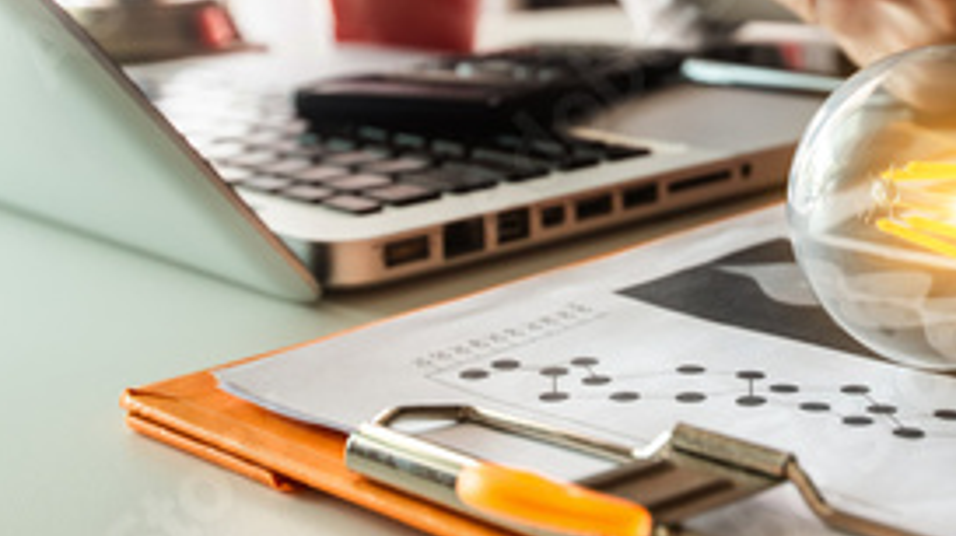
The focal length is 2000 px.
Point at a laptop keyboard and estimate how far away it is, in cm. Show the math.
Pixel: (358, 152)
Edge pixels: (152, 99), (642, 155)
Size in pixels = √((642 - 152)² + (155 - 99)²) = 493 px
True size ≈ 19.3 cm
Distance = focal length · true size / size in pixels = 2000 · 19.3 / 493 = 78.3 cm
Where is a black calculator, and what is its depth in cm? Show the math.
Pixel: (488, 89)
Edge pixels: (295, 106), (677, 68)
Size in pixels = √((677 - 295)² + (106 - 68)²) = 384 px
True size ≈ 15.9 cm
Distance = focal length · true size / size in pixels = 2000 · 15.9 / 384 = 82.8 cm
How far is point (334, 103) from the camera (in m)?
0.82
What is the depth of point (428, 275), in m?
0.71
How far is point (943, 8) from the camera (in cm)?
85.2
